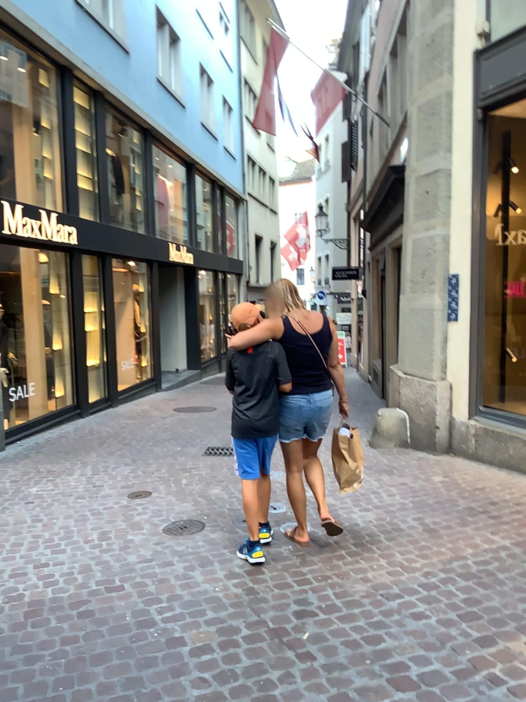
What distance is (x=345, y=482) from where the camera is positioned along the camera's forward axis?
3688 mm

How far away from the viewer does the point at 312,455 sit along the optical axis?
3586 millimetres

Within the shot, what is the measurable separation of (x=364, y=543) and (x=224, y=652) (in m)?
1.39

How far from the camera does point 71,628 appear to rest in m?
2.62

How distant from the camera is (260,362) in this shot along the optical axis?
3293 mm

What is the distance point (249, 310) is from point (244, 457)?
0.86 meters

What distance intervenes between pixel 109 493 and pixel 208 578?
1793 millimetres

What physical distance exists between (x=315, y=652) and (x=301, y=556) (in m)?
0.99

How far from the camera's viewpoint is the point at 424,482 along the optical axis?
473 cm

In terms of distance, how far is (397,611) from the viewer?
269 cm

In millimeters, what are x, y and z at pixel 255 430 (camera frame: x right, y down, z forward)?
(-41, 501, 3338)

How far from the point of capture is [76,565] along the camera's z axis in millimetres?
3311

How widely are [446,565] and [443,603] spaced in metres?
0.45

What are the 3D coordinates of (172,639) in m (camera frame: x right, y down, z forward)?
(-0.39, 1.28, 2.52)

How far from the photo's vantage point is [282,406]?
11.1 ft

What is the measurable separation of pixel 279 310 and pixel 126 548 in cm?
173

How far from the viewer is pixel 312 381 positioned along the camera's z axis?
339cm

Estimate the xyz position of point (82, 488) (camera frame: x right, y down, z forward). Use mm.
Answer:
(-1481, 1193, 4785)
